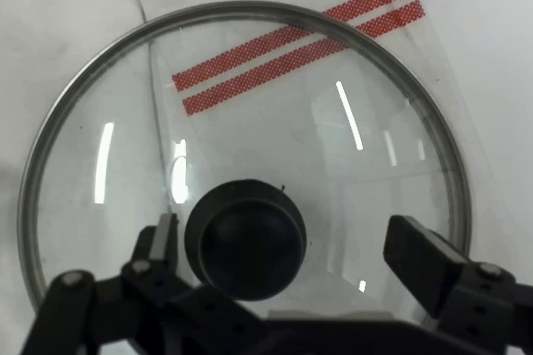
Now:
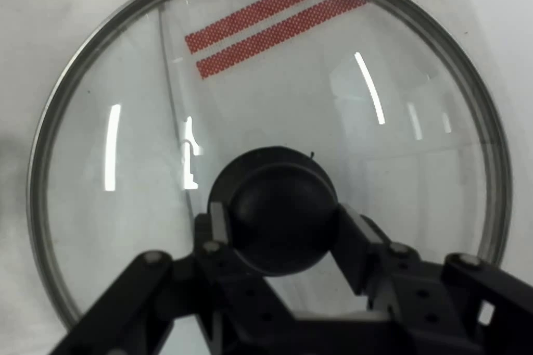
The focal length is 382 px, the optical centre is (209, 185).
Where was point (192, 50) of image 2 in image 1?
[178, 89]
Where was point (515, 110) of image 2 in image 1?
[485, 147]
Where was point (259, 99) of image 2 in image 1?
[241, 134]
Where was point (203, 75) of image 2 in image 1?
[189, 112]
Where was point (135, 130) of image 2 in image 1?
[123, 162]
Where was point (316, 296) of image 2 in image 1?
hidden
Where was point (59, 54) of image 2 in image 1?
[53, 90]
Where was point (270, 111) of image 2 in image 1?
[252, 146]
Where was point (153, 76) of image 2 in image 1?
[142, 112]
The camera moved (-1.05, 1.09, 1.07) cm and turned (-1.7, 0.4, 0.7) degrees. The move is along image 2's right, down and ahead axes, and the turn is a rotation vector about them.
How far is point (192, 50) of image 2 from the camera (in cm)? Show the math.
Same point in image 1: (178, 89)
Lens distortion: small
With the camera's turn undone = (178, 89) rotated by (1.7, -0.4, -0.7) degrees = (174, 77)
Shift in y = 77 − 50 = 27 px
Pixels from centre = 77 − 185 = -108 px
Depth = (focal length × move down − pixels from centre × move ahead) / shift = (382 × 1.09 − (-108) × 1.07) / 27 = (416.38 − (-115.56)) / 27 = 531.94 / 27 = 19.7 cm
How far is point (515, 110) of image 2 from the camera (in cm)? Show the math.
Same point in image 1: (485, 147)
Lens distortion: small
With the camera's turn undone = (485, 147) rotated by (1.7, -0.4, -0.7) degrees = (481, 132)
Shift in x = 481 − 515 = -34 px
Pixels from centre = 481 − 209 = 272 px
Depth = (focal length × move right − pixels from centre × move ahead) / shift = (382 × (-1.05) − 272 × 1.07) / (-34) = (-401.1 − 291.04) / (-34) = -692.14 / (-34) = 20.4 cm
